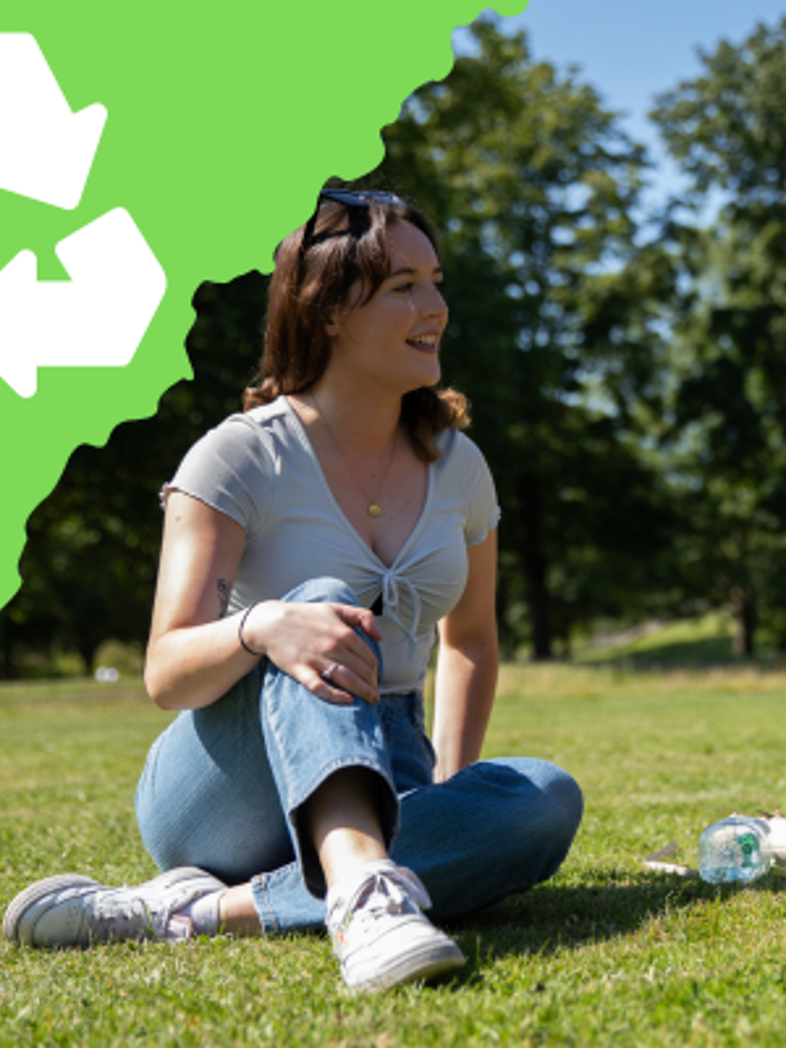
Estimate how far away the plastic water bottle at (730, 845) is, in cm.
458.6
